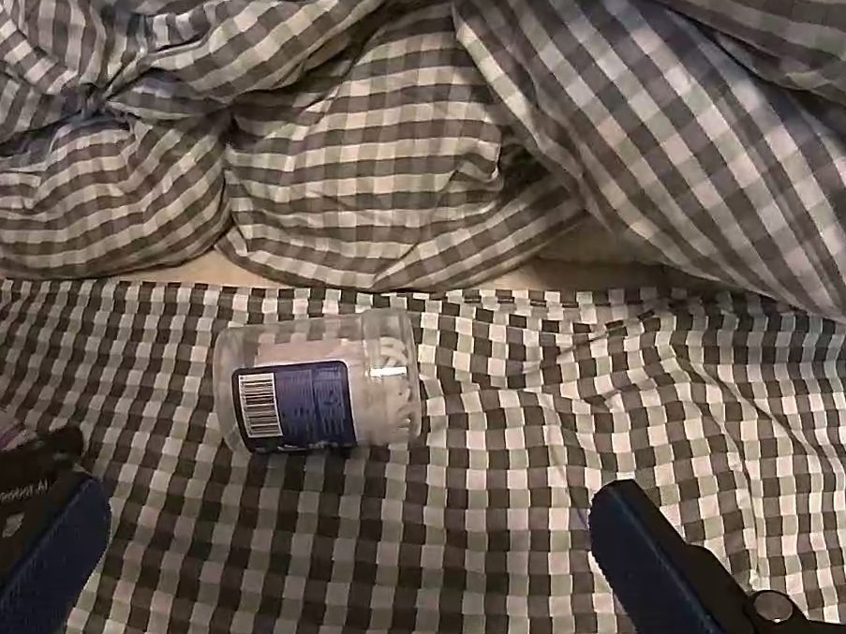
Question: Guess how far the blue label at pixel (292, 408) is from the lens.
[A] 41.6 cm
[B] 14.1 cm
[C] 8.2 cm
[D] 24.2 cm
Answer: [D] 24.2 cm

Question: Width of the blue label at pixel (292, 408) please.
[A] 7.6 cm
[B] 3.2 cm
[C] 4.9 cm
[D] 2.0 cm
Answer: [C] 4.9 cm

